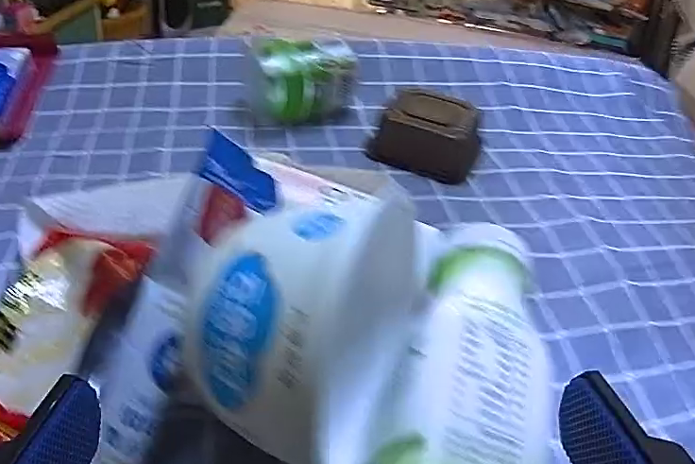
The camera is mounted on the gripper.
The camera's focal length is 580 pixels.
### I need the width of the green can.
2.7 in

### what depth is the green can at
14.3 in

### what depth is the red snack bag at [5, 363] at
8.0 in

